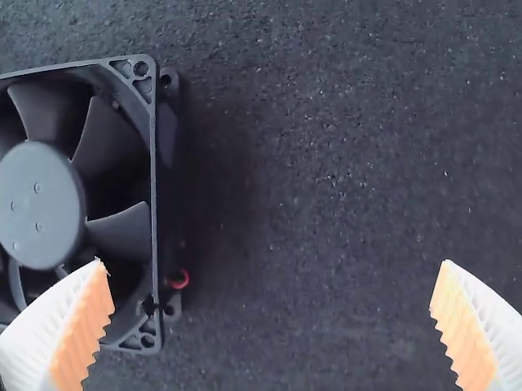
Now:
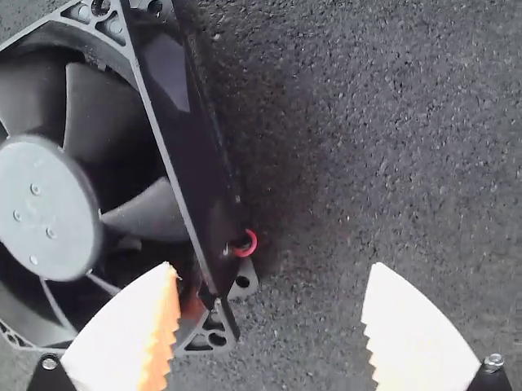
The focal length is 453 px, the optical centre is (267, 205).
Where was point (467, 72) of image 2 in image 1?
[312, 104]
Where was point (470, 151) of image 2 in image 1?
[317, 168]
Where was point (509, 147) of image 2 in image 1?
[354, 162]
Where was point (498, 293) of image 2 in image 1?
[363, 292]
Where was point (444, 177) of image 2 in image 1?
[296, 190]
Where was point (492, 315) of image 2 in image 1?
[360, 313]
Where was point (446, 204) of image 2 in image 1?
[300, 212]
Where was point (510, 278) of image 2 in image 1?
[371, 277]
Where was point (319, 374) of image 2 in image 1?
[211, 370]
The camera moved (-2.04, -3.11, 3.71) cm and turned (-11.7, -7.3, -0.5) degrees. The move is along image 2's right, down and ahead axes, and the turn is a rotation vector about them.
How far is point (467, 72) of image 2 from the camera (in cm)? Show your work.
Same point in image 1: (312, 104)
Lens distortion: too large to triangulate
Estimated depth: about 11.3 cm
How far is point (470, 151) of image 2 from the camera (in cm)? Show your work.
Same point in image 1: (317, 168)
Lens distortion: too large to triangulate
Estimated depth: about 12.1 cm
